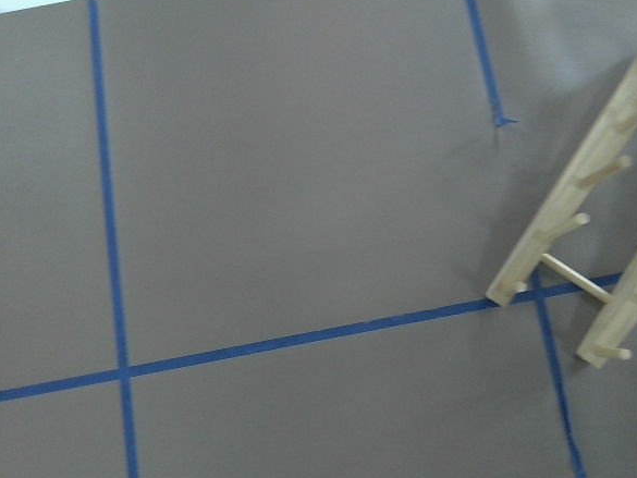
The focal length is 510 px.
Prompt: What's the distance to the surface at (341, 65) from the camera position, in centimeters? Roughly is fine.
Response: Looks like 52cm.

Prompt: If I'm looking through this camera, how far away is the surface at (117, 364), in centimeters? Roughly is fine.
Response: Depth: 49cm.

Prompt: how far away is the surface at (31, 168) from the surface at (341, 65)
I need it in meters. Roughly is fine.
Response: Approximately 0.33m.

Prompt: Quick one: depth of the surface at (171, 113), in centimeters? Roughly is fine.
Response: Roughly 52cm from the viewpoint.

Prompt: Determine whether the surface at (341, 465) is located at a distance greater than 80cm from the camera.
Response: No

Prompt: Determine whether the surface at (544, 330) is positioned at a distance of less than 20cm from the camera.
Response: No

